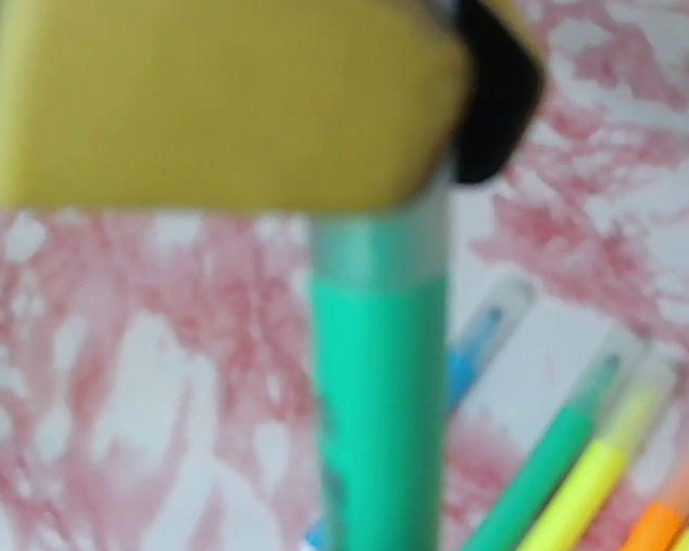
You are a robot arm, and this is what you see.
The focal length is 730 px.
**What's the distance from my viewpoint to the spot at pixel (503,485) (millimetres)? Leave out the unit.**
252

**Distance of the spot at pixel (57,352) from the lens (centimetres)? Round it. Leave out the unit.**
39

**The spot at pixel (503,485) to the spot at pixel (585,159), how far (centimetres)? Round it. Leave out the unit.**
15

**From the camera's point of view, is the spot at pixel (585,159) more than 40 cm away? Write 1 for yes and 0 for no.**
0

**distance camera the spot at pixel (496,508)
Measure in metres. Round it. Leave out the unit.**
0.24

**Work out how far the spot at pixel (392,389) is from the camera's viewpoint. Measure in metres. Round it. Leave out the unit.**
0.07

